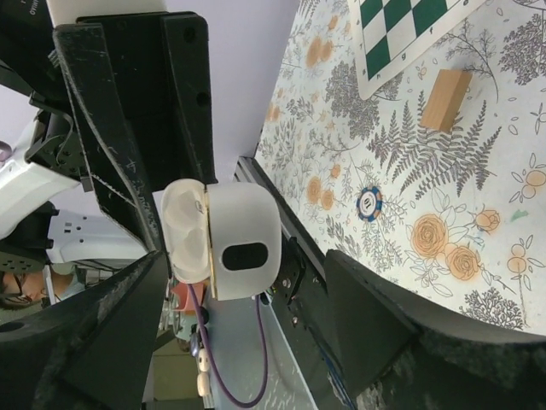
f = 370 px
- sensor-to-spot at (x=12, y=251) distance: 42.4 centimetres
- true distance the spot at (x=112, y=173) to the spot at (x=324, y=364): 37.1 centimetres
- the spot at (x=12, y=251) to the spot at (x=101, y=384) straight line: 44.5 centimetres
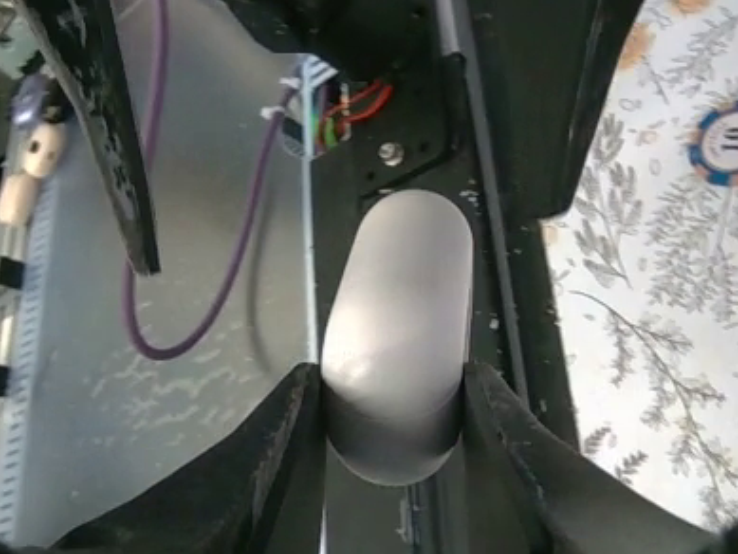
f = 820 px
- sensor-to-spot at (x=264, y=232) distance: 55.7 centimetres
- true distance the spot at (x=264, y=232) to the spot at (x=196, y=120): 16.1 centimetres
- the spot at (x=545, y=357) to the spot at (x=372, y=167) straight line: 17.0 centimetres
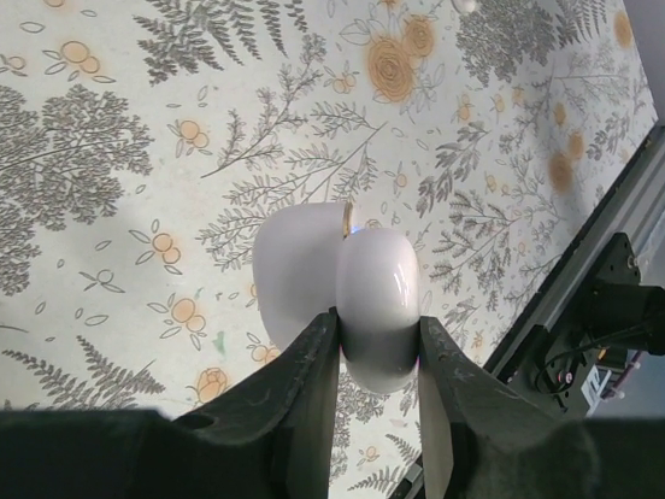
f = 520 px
- sensor-to-spot at (x=535, y=323) distance: 45.0 centimetres
- true distance the spot at (x=96, y=293) to the spot at (x=535, y=323): 35.5 centimetres
- the spot at (x=471, y=40) to the spot at (x=253, y=57) straight line: 19.8 centimetres
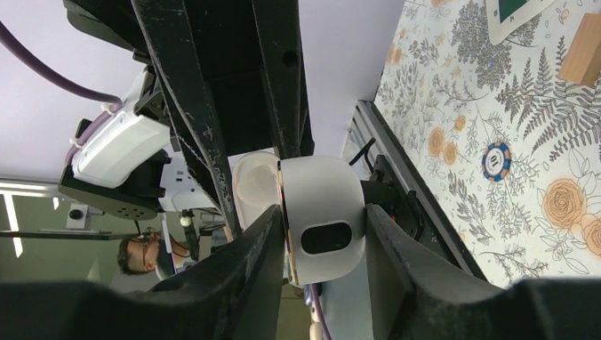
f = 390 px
- sensor-to-spot at (x=548, y=152) distance: 30.9 centimetres
- true distance the spot at (x=358, y=60) to the spot at (x=75, y=51): 54.0 centimetres
- the spot at (x=15, y=70) to the spot at (x=140, y=129) straight line: 55.8 centimetres
